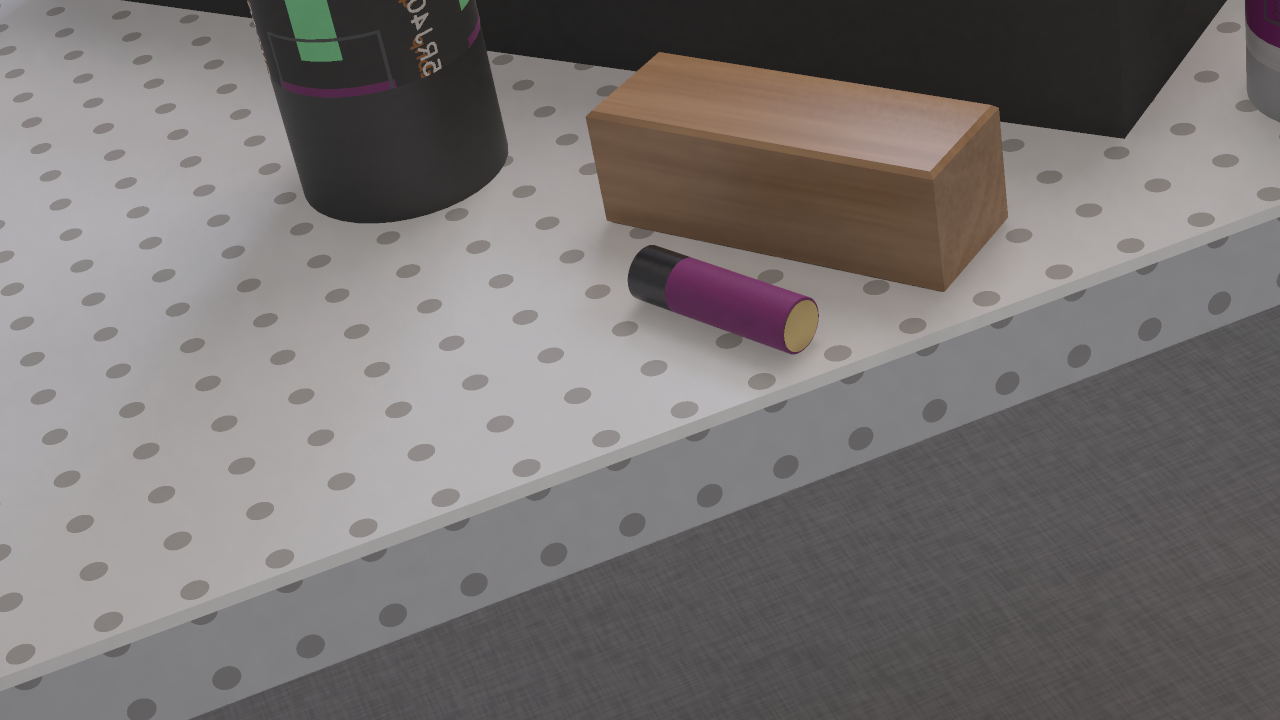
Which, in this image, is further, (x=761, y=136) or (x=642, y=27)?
(x=642, y=27)

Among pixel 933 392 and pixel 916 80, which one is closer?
pixel 933 392

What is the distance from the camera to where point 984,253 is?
56.1 cm

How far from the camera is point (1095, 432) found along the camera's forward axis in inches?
68.80

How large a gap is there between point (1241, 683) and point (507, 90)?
98.7 centimetres

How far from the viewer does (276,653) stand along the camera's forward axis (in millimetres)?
511

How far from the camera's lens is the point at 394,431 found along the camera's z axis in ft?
1.773

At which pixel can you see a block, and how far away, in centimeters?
(802,168), 55.1 centimeters

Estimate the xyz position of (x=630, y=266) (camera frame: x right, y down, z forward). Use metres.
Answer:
(-0.002, -0.023, 0.560)

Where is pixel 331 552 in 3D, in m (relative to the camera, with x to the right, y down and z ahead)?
(-0.069, 0.043, 0.506)

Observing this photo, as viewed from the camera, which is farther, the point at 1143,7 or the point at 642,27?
the point at 642,27

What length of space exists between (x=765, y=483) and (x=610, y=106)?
0.365ft

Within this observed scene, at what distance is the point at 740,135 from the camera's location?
0.559 meters

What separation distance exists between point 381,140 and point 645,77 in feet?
0.243

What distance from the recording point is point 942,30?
1.982 ft

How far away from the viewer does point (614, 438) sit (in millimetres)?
524

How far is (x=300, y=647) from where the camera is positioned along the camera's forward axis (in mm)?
513

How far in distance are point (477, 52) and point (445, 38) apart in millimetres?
17
